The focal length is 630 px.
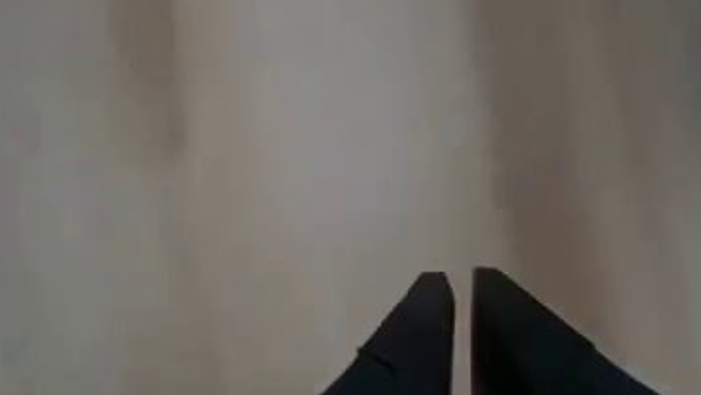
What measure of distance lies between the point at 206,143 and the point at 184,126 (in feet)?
0.036

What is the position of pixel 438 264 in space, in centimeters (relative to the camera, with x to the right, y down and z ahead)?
(3.1, 2.4, 22.2)

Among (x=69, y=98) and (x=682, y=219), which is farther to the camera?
(x=69, y=98)

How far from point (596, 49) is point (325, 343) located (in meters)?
0.140

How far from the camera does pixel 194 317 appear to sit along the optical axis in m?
0.238

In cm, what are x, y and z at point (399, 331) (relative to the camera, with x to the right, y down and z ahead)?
(0.6, 1.7, 8.1)

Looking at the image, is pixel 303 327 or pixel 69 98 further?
pixel 69 98

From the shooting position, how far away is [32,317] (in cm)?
25.1

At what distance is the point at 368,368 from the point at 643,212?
0.556 ft

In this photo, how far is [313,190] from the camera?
23.1 centimetres

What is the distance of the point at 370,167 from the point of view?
22.8cm

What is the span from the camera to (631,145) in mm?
211

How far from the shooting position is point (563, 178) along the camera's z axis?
0.215m

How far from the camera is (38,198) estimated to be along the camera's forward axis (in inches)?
9.91

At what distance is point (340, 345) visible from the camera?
22.7 cm

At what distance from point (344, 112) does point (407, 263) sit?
58 millimetres

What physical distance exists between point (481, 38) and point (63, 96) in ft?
0.528

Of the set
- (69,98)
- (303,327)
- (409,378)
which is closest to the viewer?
(409,378)

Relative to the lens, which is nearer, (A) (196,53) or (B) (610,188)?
(B) (610,188)

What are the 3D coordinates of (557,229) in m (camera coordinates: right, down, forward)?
(0.071, 0.011, 0.214)

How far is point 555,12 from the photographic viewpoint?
8.53 inches

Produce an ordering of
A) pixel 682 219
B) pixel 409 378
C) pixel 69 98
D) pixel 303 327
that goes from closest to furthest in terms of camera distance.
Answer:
pixel 409 378 → pixel 682 219 → pixel 303 327 → pixel 69 98

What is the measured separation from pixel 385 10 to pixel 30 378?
0.636ft
